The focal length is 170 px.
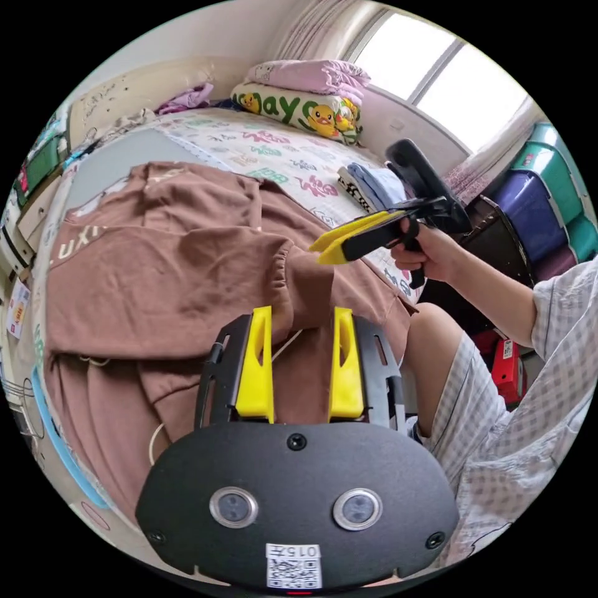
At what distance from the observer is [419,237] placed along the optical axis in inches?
6.45

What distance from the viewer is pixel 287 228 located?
29.1cm

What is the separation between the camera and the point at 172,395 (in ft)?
0.447

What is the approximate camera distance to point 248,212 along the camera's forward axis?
10.32 inches

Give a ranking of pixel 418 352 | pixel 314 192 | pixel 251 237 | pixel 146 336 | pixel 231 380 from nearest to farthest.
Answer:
pixel 231 380
pixel 146 336
pixel 251 237
pixel 418 352
pixel 314 192

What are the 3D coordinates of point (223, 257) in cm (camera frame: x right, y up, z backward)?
(-9.9, 6.1, -20.6)

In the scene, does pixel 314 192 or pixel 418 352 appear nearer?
pixel 418 352

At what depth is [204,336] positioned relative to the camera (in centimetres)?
16.8

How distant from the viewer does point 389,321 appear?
0.275 metres

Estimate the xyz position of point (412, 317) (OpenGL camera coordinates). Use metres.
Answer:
(0.244, -0.028, -0.339)

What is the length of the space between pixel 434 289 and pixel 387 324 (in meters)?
0.854

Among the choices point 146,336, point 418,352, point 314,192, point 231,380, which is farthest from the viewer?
point 314,192

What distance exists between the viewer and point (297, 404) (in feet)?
0.599

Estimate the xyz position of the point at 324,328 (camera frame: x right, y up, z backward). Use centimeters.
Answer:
(3.1, -3.1, -23.1)

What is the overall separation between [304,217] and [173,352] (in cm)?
31.5

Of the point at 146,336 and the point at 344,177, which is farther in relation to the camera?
the point at 344,177

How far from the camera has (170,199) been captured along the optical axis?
0.226m

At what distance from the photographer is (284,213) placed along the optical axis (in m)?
0.298

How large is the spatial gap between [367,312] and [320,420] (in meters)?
0.172

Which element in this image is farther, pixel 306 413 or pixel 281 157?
pixel 281 157

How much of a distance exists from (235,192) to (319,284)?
25.2 cm

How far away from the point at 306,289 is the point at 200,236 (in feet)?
0.549

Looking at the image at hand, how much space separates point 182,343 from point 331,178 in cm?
60.0
